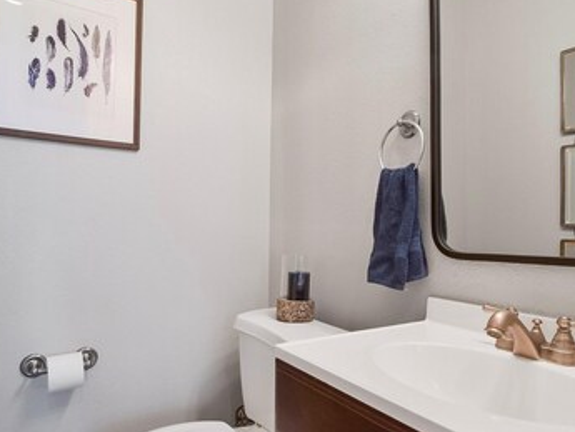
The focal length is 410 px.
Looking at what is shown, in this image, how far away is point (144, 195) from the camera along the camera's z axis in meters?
1.47

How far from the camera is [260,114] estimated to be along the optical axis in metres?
1.73

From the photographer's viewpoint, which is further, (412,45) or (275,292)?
(275,292)

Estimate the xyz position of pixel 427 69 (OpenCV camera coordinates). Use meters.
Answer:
(0.39, -0.40, 1.10)

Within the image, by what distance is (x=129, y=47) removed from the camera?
1441mm

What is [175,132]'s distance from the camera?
5.04 ft

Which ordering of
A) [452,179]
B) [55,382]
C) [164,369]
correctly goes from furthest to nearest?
1. [164,369]
2. [55,382]
3. [452,179]

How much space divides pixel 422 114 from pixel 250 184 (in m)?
0.81

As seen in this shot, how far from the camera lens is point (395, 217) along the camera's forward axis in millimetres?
1063

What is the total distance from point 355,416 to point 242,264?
44.0 inches

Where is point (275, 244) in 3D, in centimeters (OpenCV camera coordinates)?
(-4, 12, 169)

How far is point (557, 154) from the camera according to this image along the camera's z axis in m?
0.82

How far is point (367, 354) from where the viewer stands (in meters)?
0.76

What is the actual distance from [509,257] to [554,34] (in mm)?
483

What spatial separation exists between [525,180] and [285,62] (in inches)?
43.3

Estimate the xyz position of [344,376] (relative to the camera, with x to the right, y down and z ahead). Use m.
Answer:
(0.09, 0.25, 0.63)

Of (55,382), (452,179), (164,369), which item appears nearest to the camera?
(452,179)

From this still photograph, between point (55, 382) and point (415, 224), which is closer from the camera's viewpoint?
point (415, 224)

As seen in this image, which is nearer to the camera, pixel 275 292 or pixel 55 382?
pixel 55 382

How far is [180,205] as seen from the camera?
5.06 feet

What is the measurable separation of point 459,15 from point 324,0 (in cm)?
61

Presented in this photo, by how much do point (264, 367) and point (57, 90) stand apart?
1.09 metres

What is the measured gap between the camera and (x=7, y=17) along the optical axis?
1.27 metres
